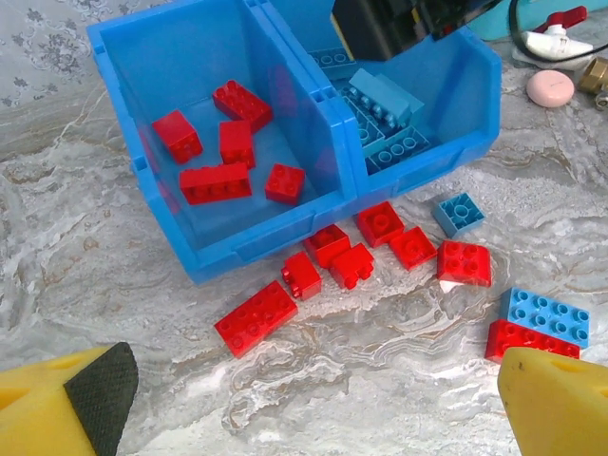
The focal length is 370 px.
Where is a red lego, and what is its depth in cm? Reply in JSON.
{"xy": [245, 327], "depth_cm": 30.4}
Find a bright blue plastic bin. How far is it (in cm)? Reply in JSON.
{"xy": [163, 57], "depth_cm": 37.5}
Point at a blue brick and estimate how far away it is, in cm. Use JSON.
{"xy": [564, 322], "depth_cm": 30.3}
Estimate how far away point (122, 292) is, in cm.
33.7
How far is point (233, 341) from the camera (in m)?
0.298
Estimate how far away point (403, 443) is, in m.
0.282
